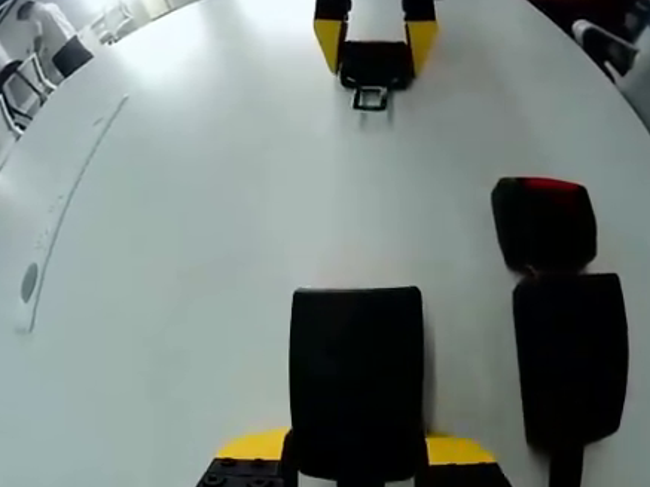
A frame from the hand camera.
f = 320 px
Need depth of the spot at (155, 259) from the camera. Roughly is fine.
~7 inches
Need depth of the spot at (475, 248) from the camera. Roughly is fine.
~6 inches
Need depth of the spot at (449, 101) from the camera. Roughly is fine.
~8 inches
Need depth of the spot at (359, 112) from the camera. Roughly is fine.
~8 inches
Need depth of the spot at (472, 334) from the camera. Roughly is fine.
~5 inches
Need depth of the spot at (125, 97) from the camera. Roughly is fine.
~12 inches
